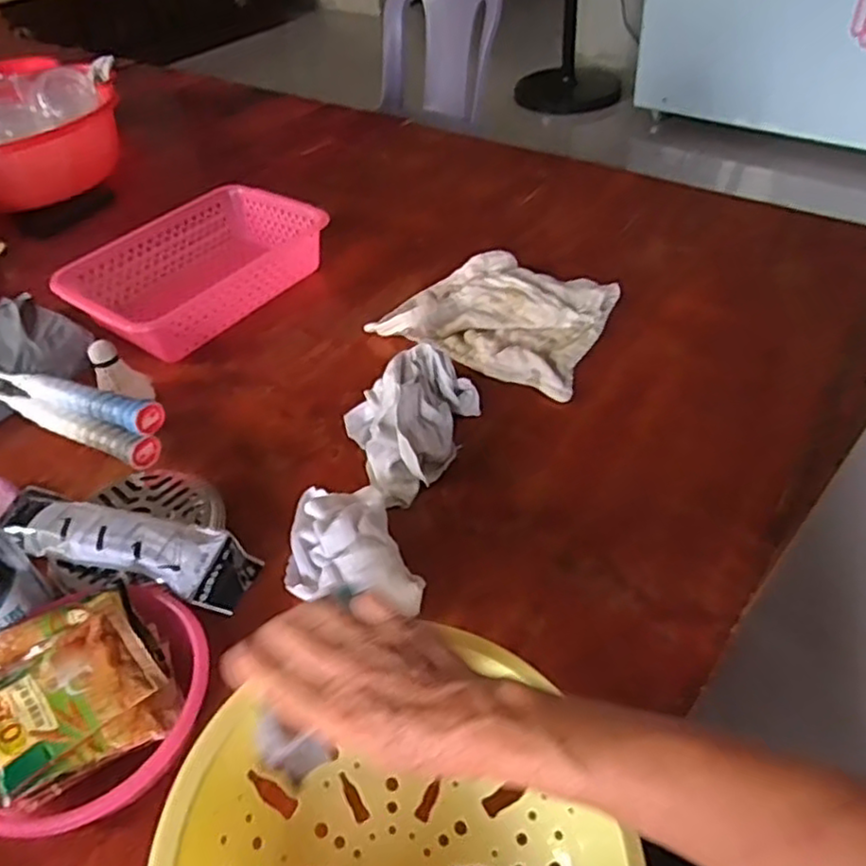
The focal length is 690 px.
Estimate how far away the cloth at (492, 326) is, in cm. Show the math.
Edge pixels: (363, 325), (571, 399)
True size ≈ 25.8 cm
Size in pixels = √((571 − 363)² + (399 − 325)²) = 221 px
Depth = focal length × true size ÷ size in pixels = 690 × 25.8 ÷ 221 = 80.6 cm
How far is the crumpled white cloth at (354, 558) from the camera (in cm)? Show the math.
Edge pixels: (284, 580), (424, 581)
True size ≈ 11.7 cm
Size in pixels = √((424 − 284)² + (581 − 580)²) = 140 px
Depth = focal length × true size ÷ size in pixels = 690 × 11.7 ÷ 140 = 57.7 cm
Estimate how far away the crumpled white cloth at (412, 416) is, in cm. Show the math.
Edge pixels: (468, 379), (376, 490)
True size ≈ 13.9 cm
Size in pixels = √((468 − 376)² + (490 − 379)²) = 144 px
Depth = focal length × true size ÷ size in pixels = 690 × 13.9 ÷ 144 = 66.6 cm
